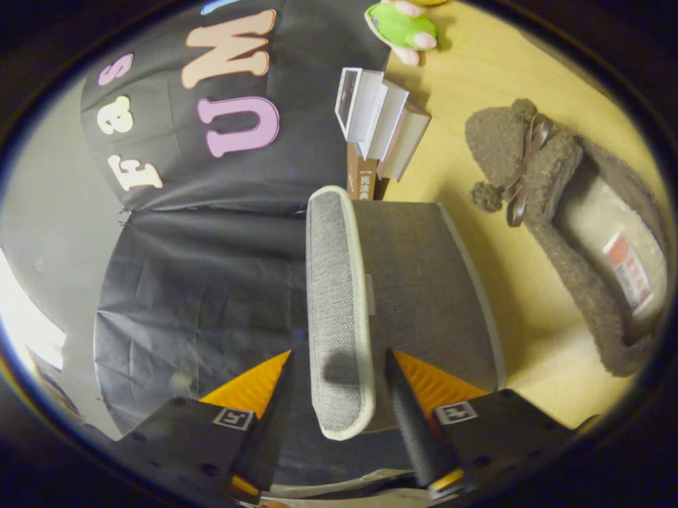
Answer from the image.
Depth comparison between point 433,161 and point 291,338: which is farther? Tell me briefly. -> Looks like point 291,338.
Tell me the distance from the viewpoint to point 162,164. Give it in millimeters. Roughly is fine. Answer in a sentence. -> It's about 804 mm away.
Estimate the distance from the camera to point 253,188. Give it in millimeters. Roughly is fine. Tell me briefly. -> Close to 1025 mm.
